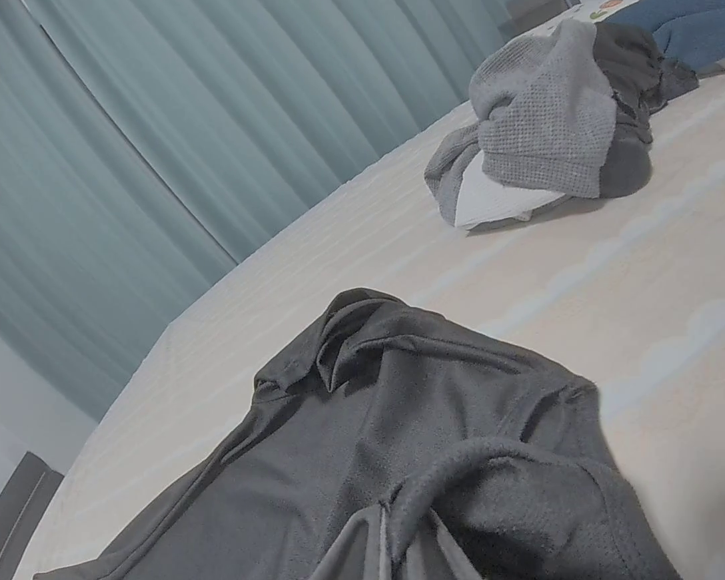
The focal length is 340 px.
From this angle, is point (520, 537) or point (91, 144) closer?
point (520, 537)

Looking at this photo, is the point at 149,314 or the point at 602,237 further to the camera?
the point at 149,314

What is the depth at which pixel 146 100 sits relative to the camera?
4.022 feet

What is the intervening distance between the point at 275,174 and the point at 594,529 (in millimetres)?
1507

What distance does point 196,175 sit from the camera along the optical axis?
137.9 centimetres

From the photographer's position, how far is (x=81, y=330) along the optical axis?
5.409ft

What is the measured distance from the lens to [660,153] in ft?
0.69

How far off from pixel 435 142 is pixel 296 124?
0.80 metres

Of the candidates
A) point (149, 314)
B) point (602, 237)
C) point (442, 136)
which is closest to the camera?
point (602, 237)

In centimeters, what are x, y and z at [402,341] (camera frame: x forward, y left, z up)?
(17.7, -2.1, -2.7)

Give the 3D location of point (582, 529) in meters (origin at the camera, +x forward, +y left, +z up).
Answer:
(0.074, -0.063, -0.068)

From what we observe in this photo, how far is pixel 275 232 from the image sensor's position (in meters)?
1.51

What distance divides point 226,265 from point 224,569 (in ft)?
5.01

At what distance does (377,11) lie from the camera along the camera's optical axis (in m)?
1.16

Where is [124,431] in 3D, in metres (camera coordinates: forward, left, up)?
(0.546, 0.456, -0.255)

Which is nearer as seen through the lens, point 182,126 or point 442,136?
point 442,136

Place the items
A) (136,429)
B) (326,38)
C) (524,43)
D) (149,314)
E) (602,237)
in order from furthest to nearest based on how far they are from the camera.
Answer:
(149,314) → (326,38) → (136,429) → (524,43) → (602,237)

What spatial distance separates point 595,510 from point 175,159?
5.430ft

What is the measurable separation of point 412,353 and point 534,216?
158 mm

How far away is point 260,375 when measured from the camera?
241 millimetres

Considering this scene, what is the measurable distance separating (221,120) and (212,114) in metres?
0.05

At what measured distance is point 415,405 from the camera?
161mm

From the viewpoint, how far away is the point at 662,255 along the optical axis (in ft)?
0.47
